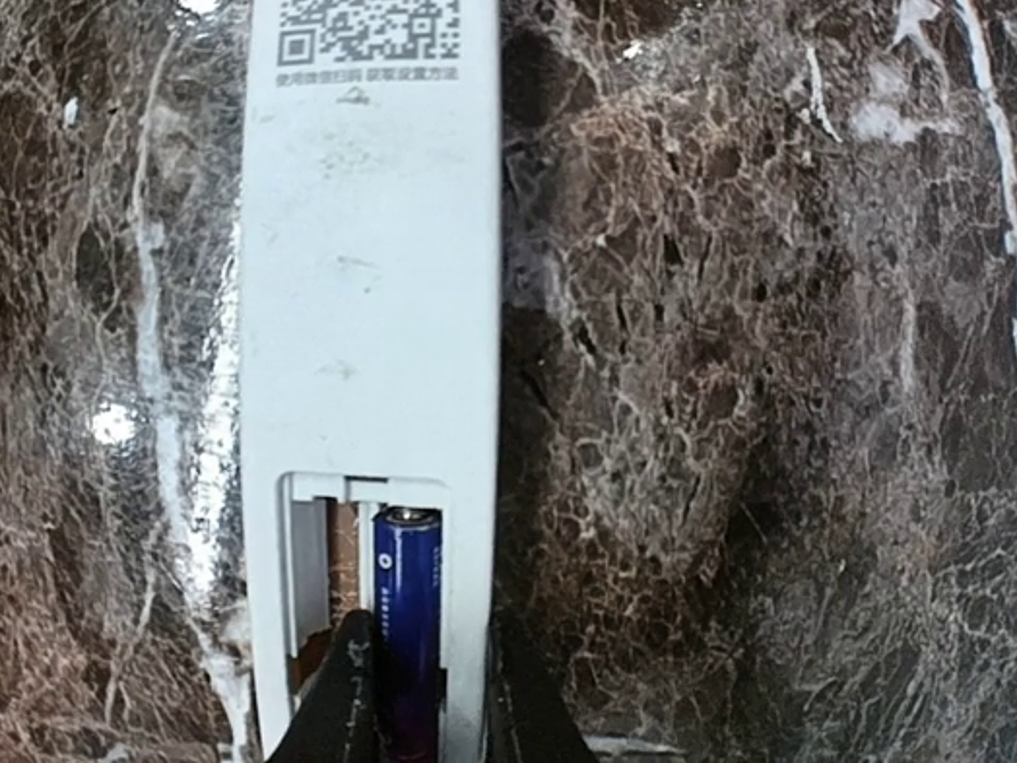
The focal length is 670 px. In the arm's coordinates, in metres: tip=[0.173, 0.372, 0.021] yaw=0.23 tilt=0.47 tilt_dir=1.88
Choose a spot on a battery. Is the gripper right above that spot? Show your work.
Battery: pixel (404, 598)
Where the gripper would land: (433, 605)
Gap right in the image ≈ -0.004 m
Gap up in the image ≈ 0.010 m
Image right, in the arm's axes = (cos(yaw), sin(yaw)) = (cos(0.23), sin(0.23)) = (0.974, 0.228)
Image up, in the arm's axes = (-sin(yaw), cos(yaw)) = (-0.228, 0.974)
Move = gap right × image right + gap up × image up = -0.004 × (0.974, 0.228) + 0.010 × (-0.228, 0.974) = (-0.006, 0.009) m
Target = tip + move = (0.173, 0.372) + (-0.006, 0.009) = (0.167, 0.381) m
Distance to move = √((-0.006)² + 0.009²) = 0.011 m
Lined up (within 0.02 m)? 0.011 < 0.02, so yes
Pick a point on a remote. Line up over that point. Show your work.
Remote: pixel (373, 220)
Where the gripper would land: (433, 605)
Gap right in the image ≈ -0.007 m
Gap up in the image ≈ 0.062 m
Image right, in the arm's axes = (cos(yaw), sin(yaw)) = (cos(0.23), sin(0.23)) = (0.974, 0.228)
Image up, in the arm's axes = (-sin(yaw), cos(yaw)) = (-0.228, 0.974)
Move = gap right × image right + gap up × image up = -0.007 × (0.974, 0.228) + 0.062 × (-0.228, 0.974) = (-0.021, 0.059) m
Target = tip + move = (0.173, 0.372) + (-0.021, 0.059) = (0.152, 0.431) m
Distance to move = √((-0.021)² + 0.059²) = 0.063 m
Lined up to begin with (within 0.02 m)? 0.063 ≥ 0.02, so no
